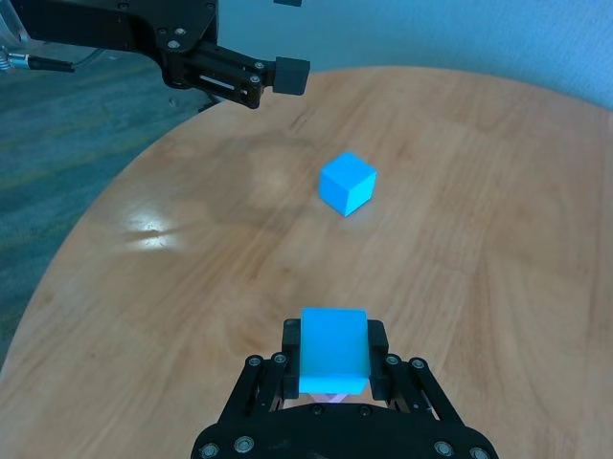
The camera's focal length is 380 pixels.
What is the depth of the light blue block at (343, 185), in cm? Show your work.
Physical size ≈ 4.2 cm
Edges: (327, 203), (366, 163)
Size in the image = √((366 − 327)² + (203 − 163)²) = 56 px
Depth = focal length × physical size ÷ size in the image = 380 × 4.2 ÷ 56 = 28.5 cm
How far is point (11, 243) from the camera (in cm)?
112.1
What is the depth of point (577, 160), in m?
0.342
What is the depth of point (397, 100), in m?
0.388
